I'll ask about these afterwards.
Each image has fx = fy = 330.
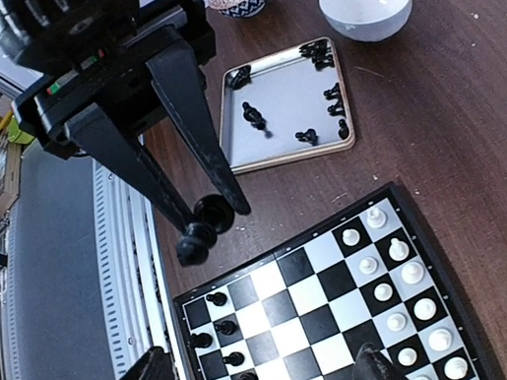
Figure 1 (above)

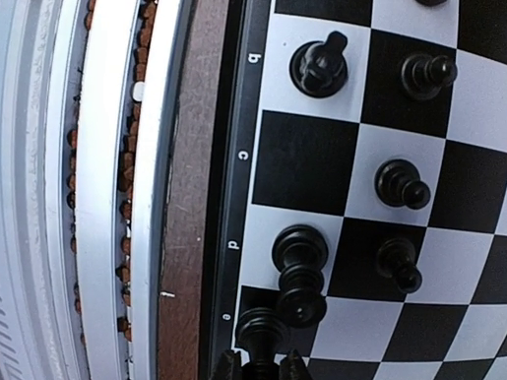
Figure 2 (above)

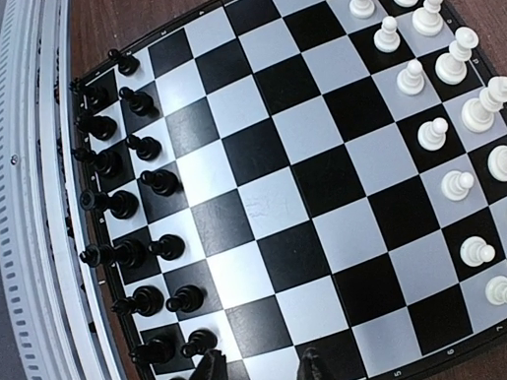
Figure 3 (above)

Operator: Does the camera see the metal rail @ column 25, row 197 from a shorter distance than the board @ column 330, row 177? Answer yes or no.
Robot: no
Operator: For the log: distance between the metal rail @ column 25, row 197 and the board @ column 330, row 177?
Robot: Estimated: 26.3 cm.
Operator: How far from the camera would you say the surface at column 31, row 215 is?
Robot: 25.3 cm or so.
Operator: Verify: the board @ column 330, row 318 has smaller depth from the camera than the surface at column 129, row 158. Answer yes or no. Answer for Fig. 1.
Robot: no
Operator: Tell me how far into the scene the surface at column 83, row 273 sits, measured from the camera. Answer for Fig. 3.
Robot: I'd estimate 23.2 cm.
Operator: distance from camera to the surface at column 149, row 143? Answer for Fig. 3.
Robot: The surface at column 149, row 143 sits about 20.2 cm away.
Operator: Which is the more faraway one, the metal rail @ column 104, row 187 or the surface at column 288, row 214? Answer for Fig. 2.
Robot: Looks like the metal rail @ column 104, row 187.
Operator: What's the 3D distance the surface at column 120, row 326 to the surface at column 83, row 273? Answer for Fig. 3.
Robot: Roughly 5.9 cm.
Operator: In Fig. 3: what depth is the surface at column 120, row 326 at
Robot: I'd estimate 20.1 cm.
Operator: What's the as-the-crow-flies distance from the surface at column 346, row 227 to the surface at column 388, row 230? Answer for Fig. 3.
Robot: It comes to 2.2 cm.
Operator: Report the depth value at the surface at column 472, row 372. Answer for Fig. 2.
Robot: Looks like 12.2 cm.
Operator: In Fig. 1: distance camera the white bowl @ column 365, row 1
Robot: Roughly 39.2 cm from the viewpoint.
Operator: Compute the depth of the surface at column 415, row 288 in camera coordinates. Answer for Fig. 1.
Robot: Its depth is about 26.6 cm.
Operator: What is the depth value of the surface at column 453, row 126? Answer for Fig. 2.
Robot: Depth: 9.8 cm.
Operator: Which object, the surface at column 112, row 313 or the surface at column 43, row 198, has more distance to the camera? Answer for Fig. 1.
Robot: The farther one is the surface at column 43, row 198.
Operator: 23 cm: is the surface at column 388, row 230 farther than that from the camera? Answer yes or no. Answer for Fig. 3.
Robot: no
